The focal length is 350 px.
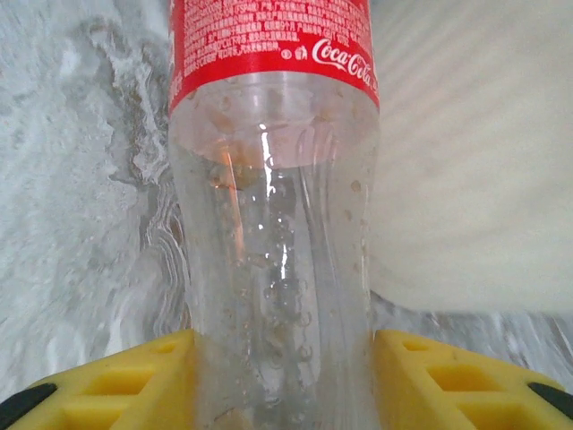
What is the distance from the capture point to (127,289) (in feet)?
0.548

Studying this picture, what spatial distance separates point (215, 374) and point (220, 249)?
0.029 m

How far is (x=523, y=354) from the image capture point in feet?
0.997

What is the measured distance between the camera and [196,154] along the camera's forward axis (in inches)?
3.47

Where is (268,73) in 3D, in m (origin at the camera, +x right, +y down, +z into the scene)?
(-0.005, -0.033, 0.081)

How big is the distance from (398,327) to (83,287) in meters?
0.196

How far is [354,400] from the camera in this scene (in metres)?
0.081

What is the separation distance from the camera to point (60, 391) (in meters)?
0.062

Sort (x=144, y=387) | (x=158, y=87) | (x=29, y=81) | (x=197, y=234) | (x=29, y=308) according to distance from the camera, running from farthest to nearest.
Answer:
(x=158, y=87) → (x=29, y=81) → (x=29, y=308) → (x=197, y=234) → (x=144, y=387)

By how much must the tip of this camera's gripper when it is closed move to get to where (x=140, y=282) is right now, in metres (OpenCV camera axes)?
(-0.074, -0.002, 0.078)

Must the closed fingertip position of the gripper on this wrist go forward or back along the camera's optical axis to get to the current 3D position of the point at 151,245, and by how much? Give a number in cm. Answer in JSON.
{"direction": "forward", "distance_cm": 8.6}

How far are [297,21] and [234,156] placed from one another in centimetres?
3.5

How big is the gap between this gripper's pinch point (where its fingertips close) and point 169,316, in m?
0.101

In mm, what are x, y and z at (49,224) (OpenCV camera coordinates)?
(-110, 4, 159)

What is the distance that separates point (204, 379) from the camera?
3.21 inches

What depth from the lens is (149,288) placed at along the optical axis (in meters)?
0.172

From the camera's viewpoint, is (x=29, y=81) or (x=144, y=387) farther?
(x=29, y=81)

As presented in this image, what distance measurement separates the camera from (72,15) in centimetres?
19.4

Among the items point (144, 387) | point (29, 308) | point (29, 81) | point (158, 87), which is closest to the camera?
point (144, 387)

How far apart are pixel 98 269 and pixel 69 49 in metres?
0.121

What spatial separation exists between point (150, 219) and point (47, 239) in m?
0.046

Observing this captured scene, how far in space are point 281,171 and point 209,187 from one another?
0.018m

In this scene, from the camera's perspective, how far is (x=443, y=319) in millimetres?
268

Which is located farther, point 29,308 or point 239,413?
point 29,308

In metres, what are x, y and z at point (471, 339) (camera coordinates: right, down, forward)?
(0.146, 0.099, 0.276)

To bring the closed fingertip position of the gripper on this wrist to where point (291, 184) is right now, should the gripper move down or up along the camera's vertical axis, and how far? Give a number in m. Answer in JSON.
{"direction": "up", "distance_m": 0.043}

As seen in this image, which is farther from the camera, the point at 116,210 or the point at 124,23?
the point at 124,23
